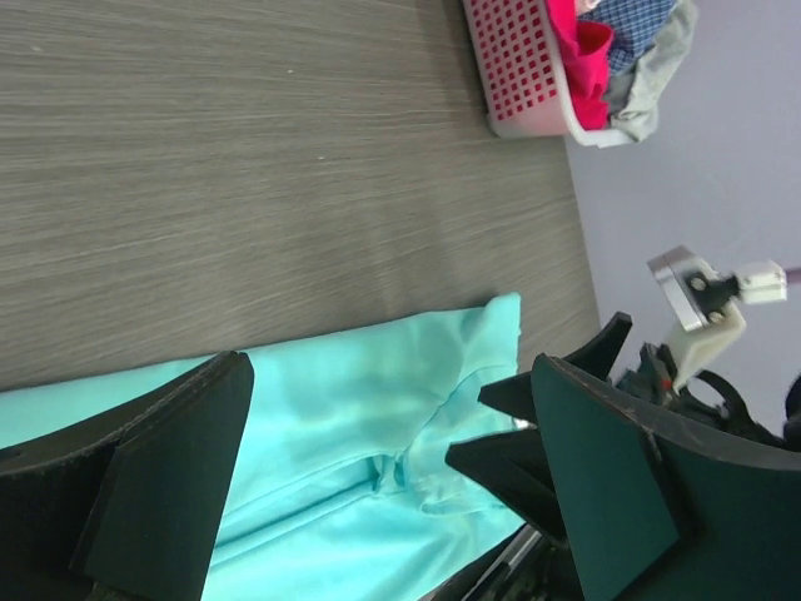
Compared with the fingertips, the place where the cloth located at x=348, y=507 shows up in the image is lower.
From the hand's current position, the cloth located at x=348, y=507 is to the left.
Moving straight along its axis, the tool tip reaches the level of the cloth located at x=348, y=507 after 1.3 inches.
